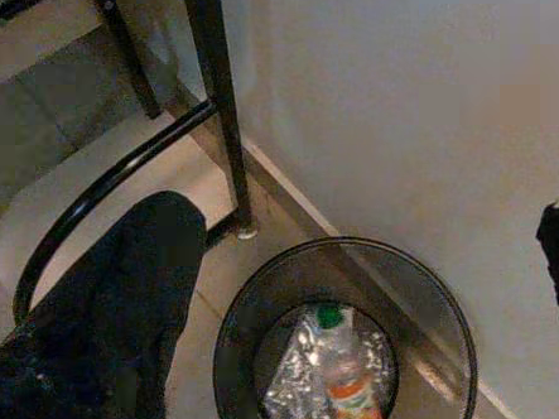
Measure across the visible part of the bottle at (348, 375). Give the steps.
Physical span ≈ 5.6 cm
Edge pixels: (324, 381), (366, 371)
Apparent span = √((366 - 324)² + (381 - 371)²) = 43 px
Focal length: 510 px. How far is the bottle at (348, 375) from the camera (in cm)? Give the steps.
Depth = focal length × physical span / apparent span = 510 × 5.6 / 43 = 66.4 cm
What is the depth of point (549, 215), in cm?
9.9
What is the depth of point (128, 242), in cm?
7.7
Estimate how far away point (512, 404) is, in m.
0.602
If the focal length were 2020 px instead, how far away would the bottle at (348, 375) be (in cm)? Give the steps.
Depth = focal length × physical span / apparent span = 2020 × 5.6 / 43 = 263.1 cm
